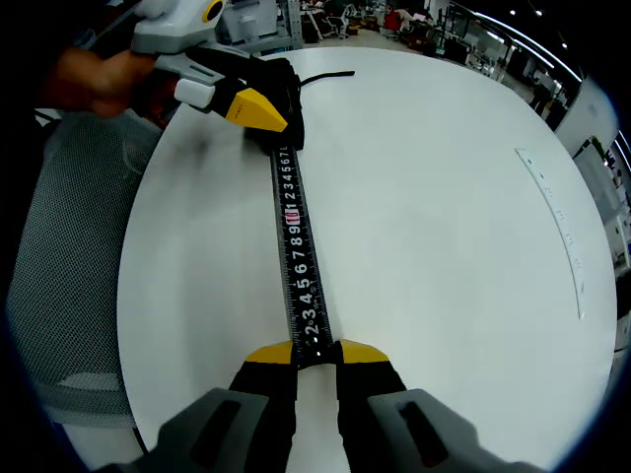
Before I do anything, I need to know how wide the black tape measure near [308, 315] is. Give it in centimetres. Round it.
About 2 centimetres, judging by the image.
